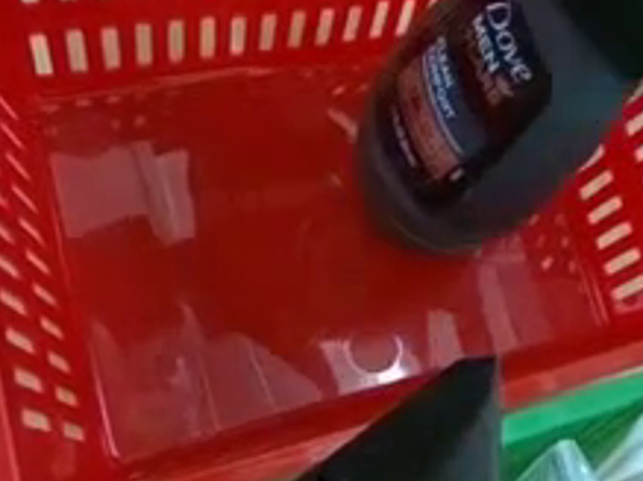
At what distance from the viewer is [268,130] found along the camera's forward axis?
0.24 metres

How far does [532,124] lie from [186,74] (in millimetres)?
106

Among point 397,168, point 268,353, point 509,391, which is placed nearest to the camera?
point 509,391

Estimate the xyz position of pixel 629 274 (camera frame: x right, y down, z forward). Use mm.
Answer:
(77, 9, 231)

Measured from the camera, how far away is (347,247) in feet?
0.78

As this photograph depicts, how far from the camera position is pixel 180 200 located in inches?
9.25

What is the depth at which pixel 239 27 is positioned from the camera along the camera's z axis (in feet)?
0.76

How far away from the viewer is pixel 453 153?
18.1 centimetres

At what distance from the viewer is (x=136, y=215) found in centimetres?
23.2

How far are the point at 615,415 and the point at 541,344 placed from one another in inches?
2.32

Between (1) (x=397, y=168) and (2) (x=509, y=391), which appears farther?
(1) (x=397, y=168)

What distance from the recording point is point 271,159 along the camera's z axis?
9.51 inches

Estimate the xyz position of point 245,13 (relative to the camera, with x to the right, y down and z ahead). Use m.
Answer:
(-0.016, -0.052, 0.227)

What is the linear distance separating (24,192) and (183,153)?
0.123 ft

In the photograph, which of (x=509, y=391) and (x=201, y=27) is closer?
(x=509, y=391)

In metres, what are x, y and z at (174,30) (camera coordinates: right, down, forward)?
(-0.031, -0.047, 0.227)

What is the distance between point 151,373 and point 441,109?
0.09 m

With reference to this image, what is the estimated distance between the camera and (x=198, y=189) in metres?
0.24

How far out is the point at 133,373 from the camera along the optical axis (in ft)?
0.73

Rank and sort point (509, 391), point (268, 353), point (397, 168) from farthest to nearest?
point (268, 353) → point (397, 168) → point (509, 391)

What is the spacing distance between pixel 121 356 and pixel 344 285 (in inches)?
2.02

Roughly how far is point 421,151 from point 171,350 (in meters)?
0.07

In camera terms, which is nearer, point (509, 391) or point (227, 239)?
point (509, 391)
